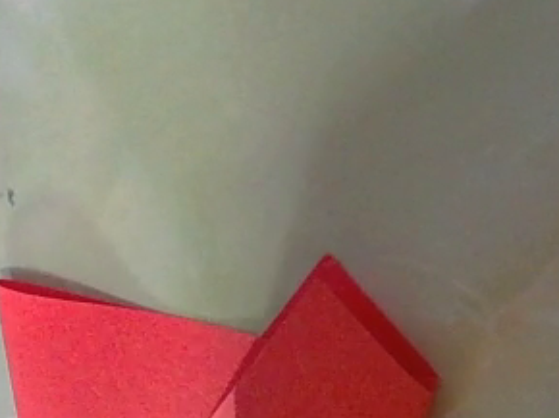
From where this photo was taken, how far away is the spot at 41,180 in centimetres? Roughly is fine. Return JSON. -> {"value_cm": 11}
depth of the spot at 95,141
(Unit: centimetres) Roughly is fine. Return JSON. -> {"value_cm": 10}
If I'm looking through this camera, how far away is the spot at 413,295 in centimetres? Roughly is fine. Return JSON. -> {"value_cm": 7}
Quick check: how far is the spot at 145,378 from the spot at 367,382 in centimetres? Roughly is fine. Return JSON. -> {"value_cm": 4}
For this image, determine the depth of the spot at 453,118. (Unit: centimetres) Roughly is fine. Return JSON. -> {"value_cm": 7}
